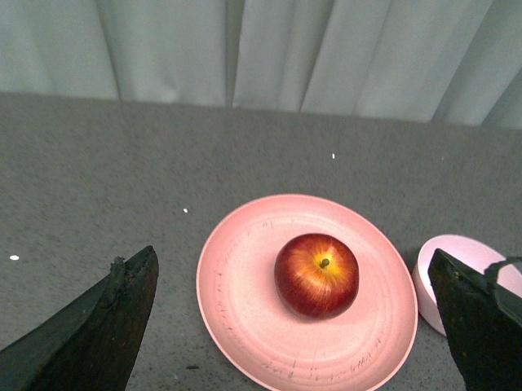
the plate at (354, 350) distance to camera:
31.3 cm
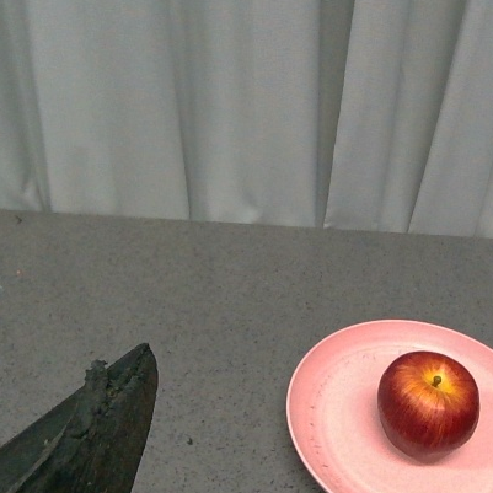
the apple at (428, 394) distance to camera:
36.9 cm
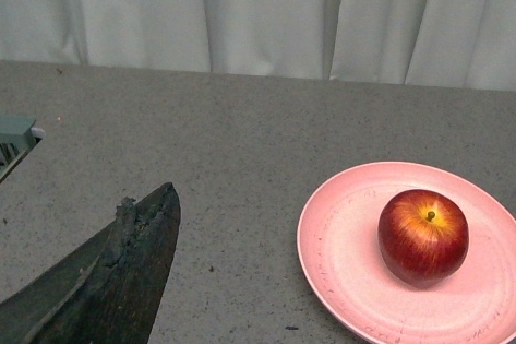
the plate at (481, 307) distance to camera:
38.7 cm
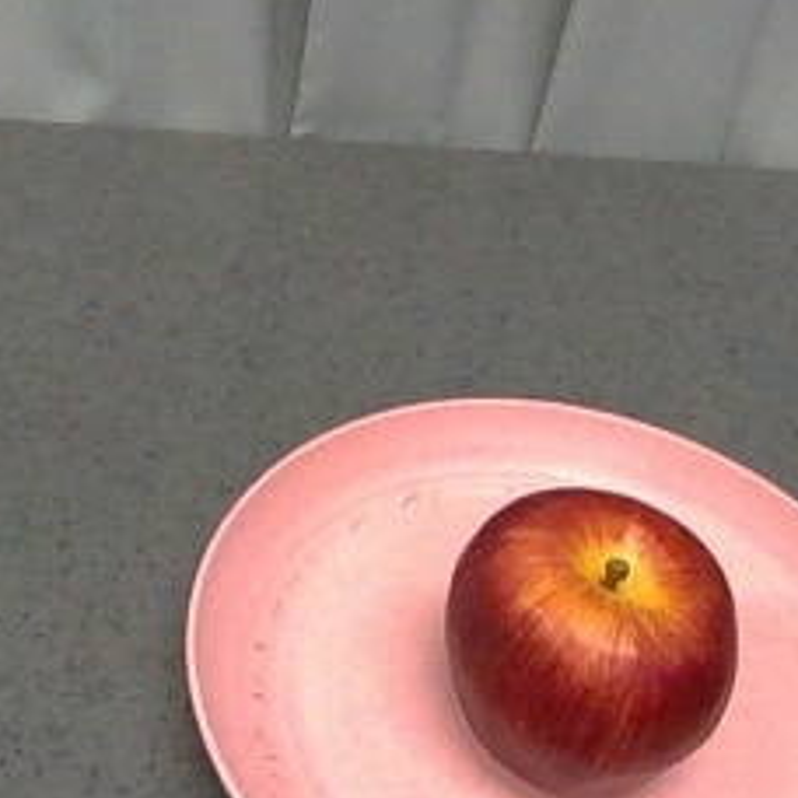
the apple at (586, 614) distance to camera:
36.8 cm
